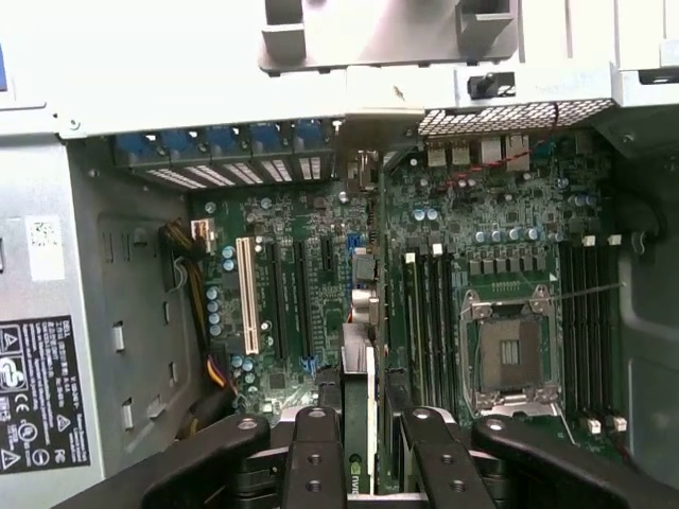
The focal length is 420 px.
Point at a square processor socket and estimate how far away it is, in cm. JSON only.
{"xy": [510, 341], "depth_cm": 32.8}
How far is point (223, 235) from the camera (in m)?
0.32
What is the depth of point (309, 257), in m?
0.32
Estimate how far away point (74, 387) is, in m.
0.17
